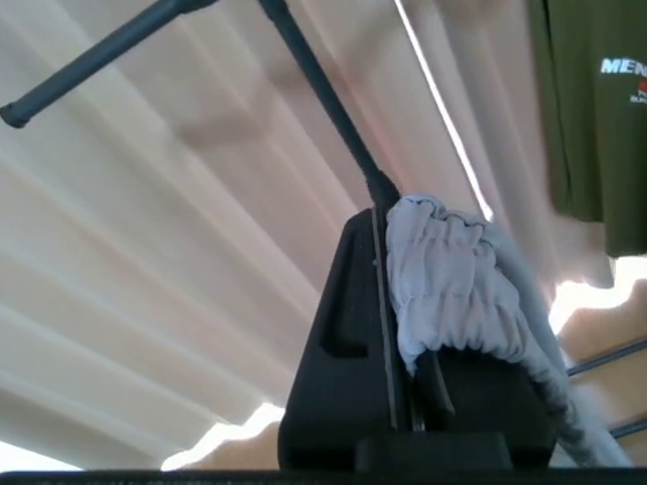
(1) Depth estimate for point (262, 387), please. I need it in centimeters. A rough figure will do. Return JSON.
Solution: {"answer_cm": 128}
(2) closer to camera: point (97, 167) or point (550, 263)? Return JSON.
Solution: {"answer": "point (97, 167)"}
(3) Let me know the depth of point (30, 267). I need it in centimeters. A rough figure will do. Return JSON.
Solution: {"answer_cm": 87}
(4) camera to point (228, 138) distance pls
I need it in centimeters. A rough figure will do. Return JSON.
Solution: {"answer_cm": 75}
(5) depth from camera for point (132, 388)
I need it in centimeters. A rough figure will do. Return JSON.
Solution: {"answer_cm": 116}
